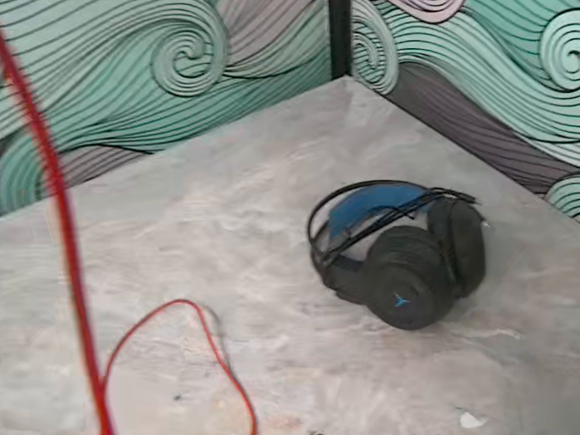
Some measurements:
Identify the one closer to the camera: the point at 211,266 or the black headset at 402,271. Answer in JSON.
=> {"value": "black headset at 402,271"}
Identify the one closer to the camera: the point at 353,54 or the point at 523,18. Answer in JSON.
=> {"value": "point at 523,18"}
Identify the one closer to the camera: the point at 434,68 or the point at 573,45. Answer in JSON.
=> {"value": "point at 573,45"}
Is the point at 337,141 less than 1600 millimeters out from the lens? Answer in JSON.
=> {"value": true}
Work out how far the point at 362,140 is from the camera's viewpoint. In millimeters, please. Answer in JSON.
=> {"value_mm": 850}
